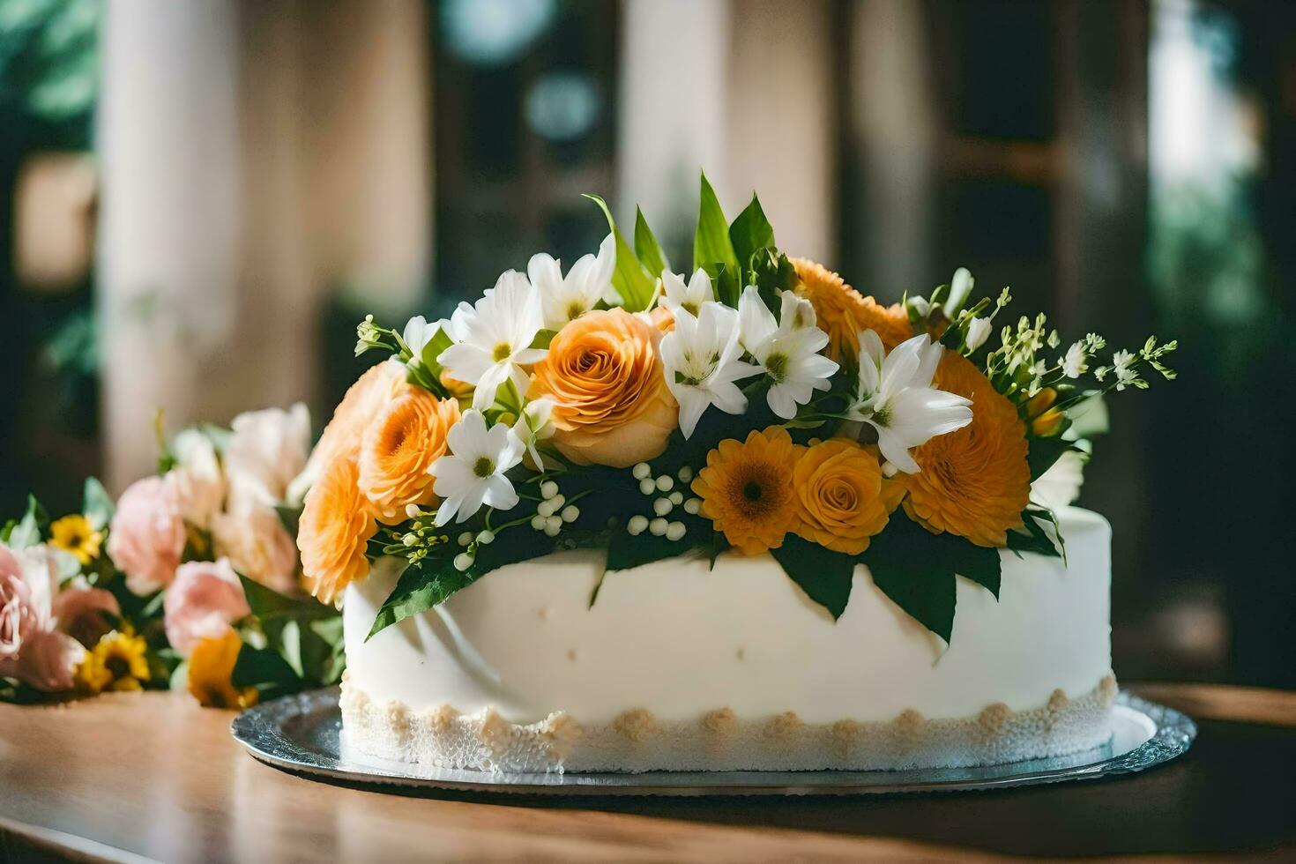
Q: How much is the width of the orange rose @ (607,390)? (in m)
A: Best guess: 0.060 m.
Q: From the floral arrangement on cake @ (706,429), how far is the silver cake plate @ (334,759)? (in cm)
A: Around 19.8 cm, point to point.
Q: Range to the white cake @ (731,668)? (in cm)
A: Roughly 80.0 cm.
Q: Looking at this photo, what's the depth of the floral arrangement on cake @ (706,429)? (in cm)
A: Roughly 81.0 cm.
